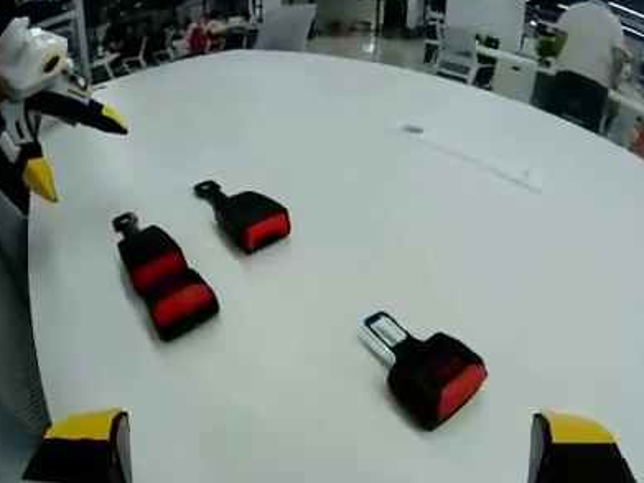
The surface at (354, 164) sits 49.1 centimetres from the camera.
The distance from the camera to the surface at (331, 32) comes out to 591.5 centimetres.
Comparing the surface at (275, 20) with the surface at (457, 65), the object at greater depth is the surface at (457, 65).
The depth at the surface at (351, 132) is 59.6 centimetres.
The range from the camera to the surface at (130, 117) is 72.3 centimetres.
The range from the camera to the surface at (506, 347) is 23.3 centimetres.
